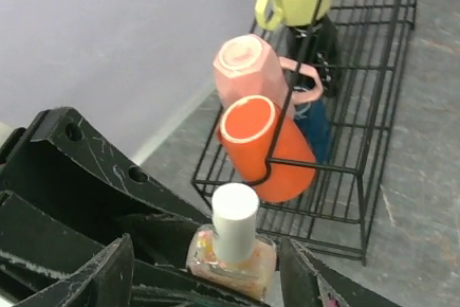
Question: Suppose someone stood far beyond both objects, looking straight back toward the camera. Which would be nearer to them, the pink cup @ (x=247, y=67) or the white cap @ (x=236, y=202)?
Answer: the pink cup

Question: Judging sizes from this photo as if everything were the same distance away, would you overestimate or underestimate the size of the white cap @ (x=236, y=202) relative to the pink cup @ (x=247, y=67)?
Answer: overestimate

Question: In a camera frame with z pointing forward, is the z-offset from the orange cup @ (x=247, y=126) to the small polish bottle @ (x=233, y=257) positive or negative?
Answer: negative

